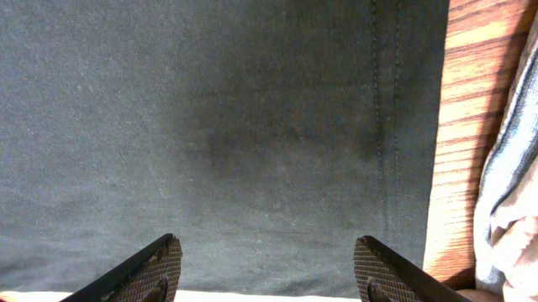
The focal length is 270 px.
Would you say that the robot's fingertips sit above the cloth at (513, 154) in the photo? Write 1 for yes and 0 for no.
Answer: 0
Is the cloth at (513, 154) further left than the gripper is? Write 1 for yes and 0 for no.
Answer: 0
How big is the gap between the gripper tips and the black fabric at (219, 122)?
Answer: 5.2 cm
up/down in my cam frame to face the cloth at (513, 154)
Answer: up
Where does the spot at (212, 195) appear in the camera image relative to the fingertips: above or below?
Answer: above
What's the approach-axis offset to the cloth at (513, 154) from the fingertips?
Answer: 0.8 cm
